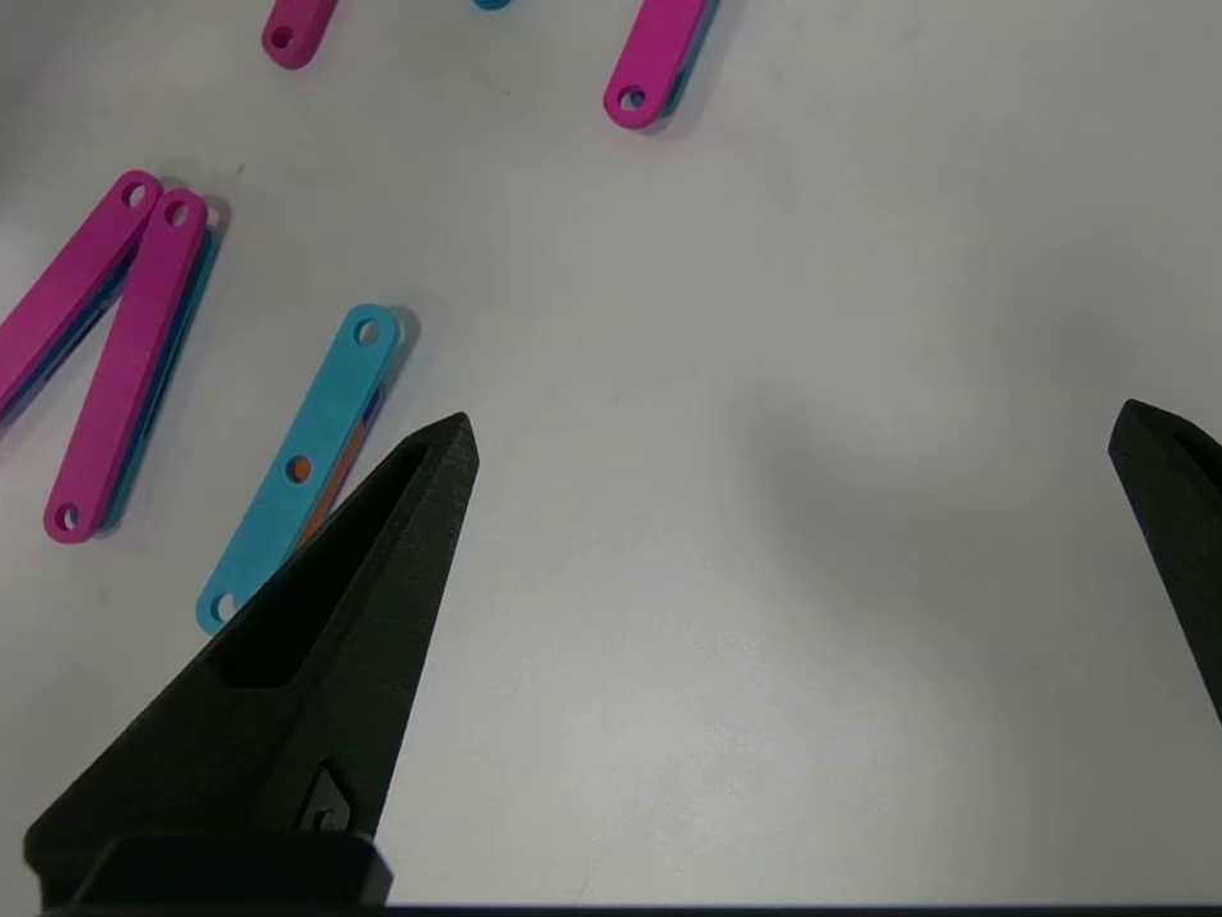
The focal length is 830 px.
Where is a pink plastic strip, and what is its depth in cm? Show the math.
Location: (133, 358)
Edges: (66, 542), (190, 191)
Size in the image = √((190 - 66)² + (542 - 191)²) = 372 px
True size ≈ 12.9 cm
Distance from the camera = focal length · true size / size in the image = 830 · 12.9 / 372 = 28.8 cm
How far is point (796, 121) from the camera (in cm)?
27.4
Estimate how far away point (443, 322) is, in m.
0.282
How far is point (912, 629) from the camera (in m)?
0.244
